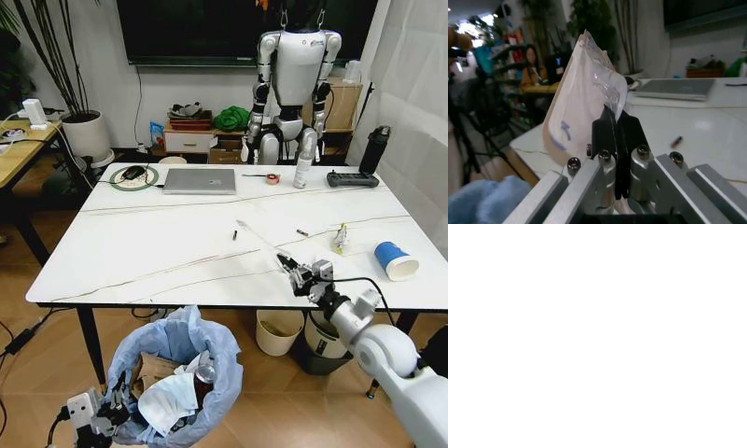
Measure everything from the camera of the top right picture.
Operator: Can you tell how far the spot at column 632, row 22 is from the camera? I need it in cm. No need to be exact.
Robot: about 255 cm
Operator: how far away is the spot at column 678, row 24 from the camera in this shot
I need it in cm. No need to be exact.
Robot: about 204 cm
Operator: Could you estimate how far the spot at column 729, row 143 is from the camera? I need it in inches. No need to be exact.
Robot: about 14 in
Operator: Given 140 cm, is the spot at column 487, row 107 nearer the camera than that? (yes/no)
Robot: no
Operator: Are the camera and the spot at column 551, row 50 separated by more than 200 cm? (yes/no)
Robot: yes
